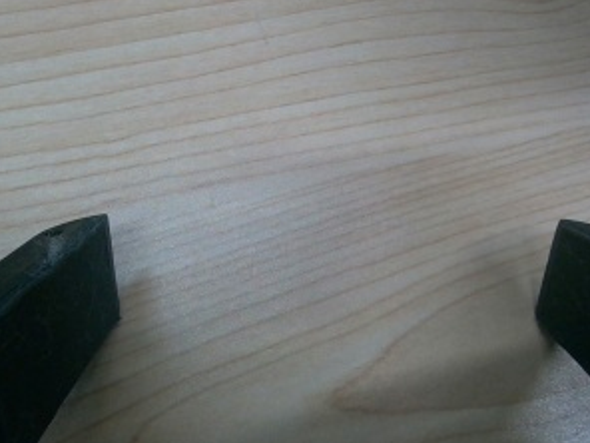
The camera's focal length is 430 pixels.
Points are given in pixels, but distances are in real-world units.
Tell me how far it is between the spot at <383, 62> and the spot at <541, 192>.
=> approximately 5.6 centimetres
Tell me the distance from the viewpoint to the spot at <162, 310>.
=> approximately 9.4 centimetres
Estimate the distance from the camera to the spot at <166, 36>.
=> approximately 12.8 centimetres
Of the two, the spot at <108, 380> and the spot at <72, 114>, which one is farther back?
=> the spot at <72, 114>
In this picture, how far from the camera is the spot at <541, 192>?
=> approximately 11.0 centimetres
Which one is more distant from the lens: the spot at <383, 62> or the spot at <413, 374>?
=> the spot at <383, 62>
